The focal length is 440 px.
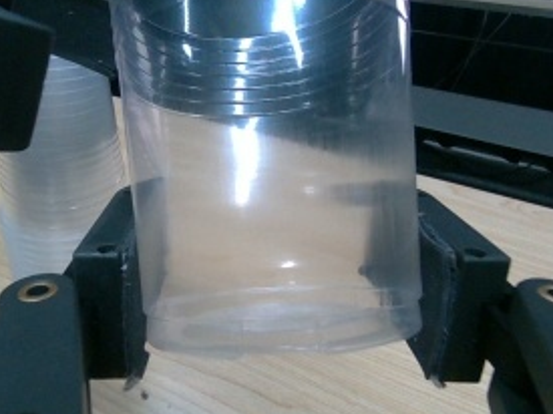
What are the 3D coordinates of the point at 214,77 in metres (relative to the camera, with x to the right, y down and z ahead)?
(-0.010, -0.020, 0.066)

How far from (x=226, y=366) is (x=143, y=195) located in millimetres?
213

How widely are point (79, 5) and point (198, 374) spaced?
20.3cm

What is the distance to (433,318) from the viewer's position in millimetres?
81

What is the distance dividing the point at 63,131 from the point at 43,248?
5.9 centimetres

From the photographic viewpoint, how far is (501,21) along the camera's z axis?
169.0 centimetres

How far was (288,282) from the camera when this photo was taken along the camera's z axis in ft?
0.227

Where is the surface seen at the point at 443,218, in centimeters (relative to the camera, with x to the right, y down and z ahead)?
(3.2, 0.2, 8.9)

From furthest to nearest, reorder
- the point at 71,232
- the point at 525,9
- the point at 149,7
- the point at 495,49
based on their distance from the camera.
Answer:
the point at 495,49, the point at 525,9, the point at 71,232, the point at 149,7

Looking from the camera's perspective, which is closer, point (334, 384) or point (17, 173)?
point (17, 173)

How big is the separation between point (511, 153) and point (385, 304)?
224.8 cm

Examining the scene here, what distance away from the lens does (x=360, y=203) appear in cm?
7.2

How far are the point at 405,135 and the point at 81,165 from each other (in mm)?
159

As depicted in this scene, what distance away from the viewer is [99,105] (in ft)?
0.625

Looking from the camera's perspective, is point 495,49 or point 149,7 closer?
point 149,7

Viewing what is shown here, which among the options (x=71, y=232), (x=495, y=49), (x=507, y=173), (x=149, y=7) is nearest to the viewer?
(x=149, y=7)

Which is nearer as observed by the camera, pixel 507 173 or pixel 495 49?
pixel 495 49

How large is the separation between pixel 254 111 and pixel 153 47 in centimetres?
1.9

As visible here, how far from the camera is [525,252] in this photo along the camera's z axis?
0.407 metres

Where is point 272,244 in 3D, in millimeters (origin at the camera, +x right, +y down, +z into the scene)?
(-1, 6, 69)

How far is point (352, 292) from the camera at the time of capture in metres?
0.072

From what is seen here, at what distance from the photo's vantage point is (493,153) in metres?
2.104

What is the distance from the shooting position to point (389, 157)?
2.93 inches
